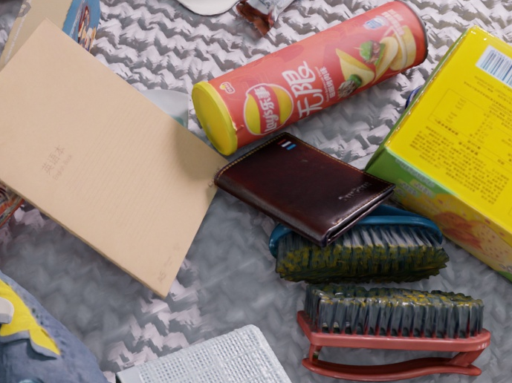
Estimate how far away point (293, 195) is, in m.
0.569
